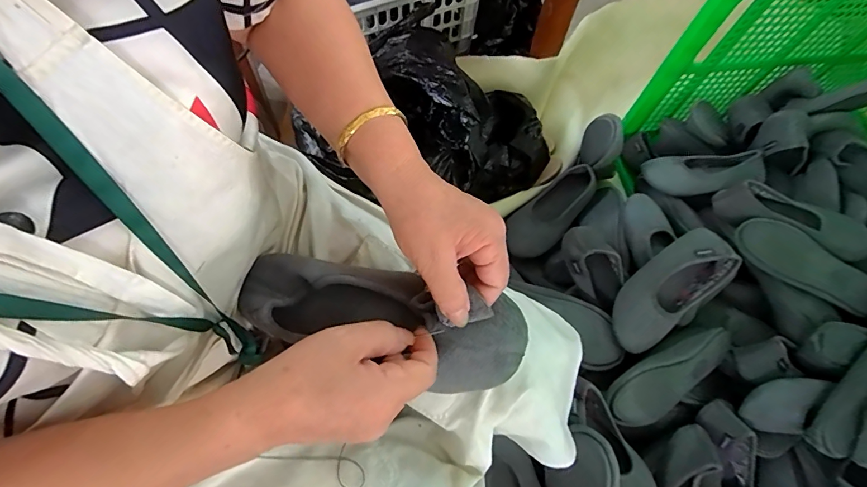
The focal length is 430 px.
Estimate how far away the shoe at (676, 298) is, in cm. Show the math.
Opposite edges: (618, 342), (723, 239)
Actual size across the view ≈ 23.9 cm
Apparent size = √((723 - 618)² + (342 - 239)²) = 147 px
Distance from the camera = focal length · actual size / apparent size = 430 · 23.9 / 147 = 69.9 cm
